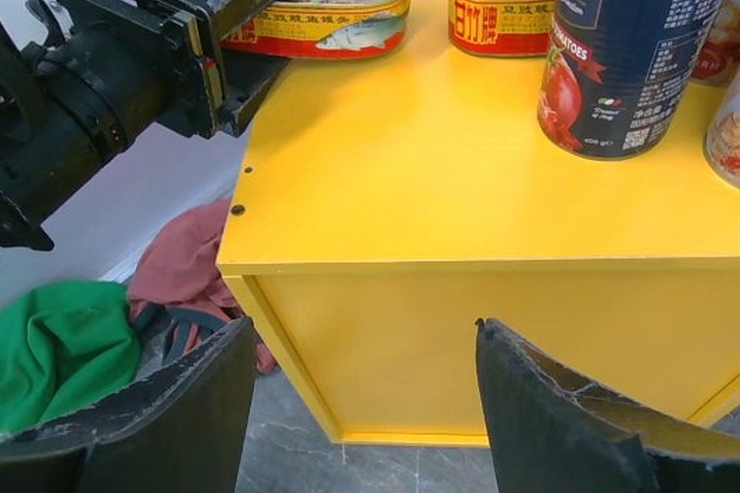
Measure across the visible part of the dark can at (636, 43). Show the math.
Physical size ≈ 6.7 cm
Endpoints: (551, 30), (698, 53)
Size in the image = √((698 − 551)² + (53 − 30)²) = 149 px
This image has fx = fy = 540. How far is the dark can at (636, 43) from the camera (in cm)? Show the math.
Depth = focal length × physical size / size in the image = 540 × 6.7 / 149 = 24.3 cm
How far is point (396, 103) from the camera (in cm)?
34.3
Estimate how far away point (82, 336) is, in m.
0.623
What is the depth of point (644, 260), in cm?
26.3
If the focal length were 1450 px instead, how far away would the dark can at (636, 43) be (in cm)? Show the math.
Depth = focal length × physical size / size in the image = 1450 × 6.7 / 149 = 65.2 cm
